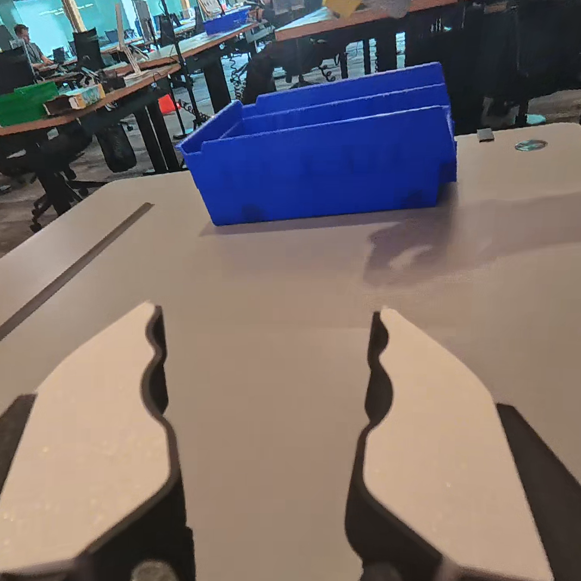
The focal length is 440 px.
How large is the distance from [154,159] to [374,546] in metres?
3.556

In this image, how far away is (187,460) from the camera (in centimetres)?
25.8

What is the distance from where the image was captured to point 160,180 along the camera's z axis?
789mm

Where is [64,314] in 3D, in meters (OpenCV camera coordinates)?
(-0.236, 0.028, 0.446)

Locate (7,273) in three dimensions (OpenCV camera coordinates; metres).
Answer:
(-0.376, -0.018, 0.571)

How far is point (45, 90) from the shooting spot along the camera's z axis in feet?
7.283

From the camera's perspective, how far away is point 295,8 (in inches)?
147.63

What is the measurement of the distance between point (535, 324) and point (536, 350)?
2.8cm

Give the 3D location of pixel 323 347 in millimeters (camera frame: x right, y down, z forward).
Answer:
(24, 45, 326)

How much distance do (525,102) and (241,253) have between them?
209.2cm

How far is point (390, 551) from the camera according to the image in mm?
66

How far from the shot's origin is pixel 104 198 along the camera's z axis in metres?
0.763

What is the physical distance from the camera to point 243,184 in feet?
1.691

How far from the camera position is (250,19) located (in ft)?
14.087

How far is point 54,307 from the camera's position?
46.4 centimetres
